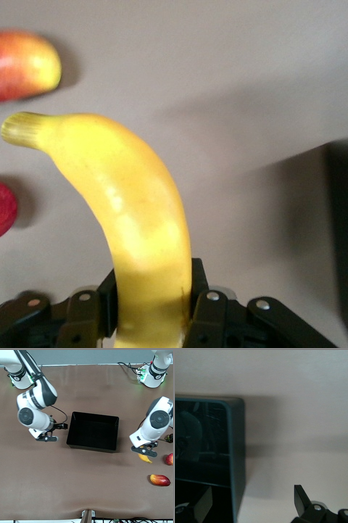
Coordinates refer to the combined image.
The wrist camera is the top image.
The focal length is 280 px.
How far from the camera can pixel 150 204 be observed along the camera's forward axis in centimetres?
11.7

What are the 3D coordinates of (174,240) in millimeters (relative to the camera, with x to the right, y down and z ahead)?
(0, 28, 121)

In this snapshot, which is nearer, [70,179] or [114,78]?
[70,179]

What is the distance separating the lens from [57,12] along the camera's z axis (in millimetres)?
299

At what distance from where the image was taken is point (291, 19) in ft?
0.895

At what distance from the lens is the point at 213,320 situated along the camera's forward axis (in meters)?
0.095

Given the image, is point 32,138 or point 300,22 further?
point 300,22

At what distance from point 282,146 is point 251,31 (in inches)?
4.74

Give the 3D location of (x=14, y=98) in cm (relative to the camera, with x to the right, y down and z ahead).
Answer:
(-16.7, -7.9, 29.4)

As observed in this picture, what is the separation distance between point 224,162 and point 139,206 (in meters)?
0.209

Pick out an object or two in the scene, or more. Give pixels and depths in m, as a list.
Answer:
- banana (123, 210): 0.116 m

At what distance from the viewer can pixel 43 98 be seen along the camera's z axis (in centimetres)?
32.1

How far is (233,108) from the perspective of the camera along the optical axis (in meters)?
0.297

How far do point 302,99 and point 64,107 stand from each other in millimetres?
259

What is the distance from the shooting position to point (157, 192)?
120mm

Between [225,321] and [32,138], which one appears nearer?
[225,321]

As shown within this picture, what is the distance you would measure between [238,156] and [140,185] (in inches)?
8.23

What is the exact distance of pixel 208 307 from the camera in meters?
0.107
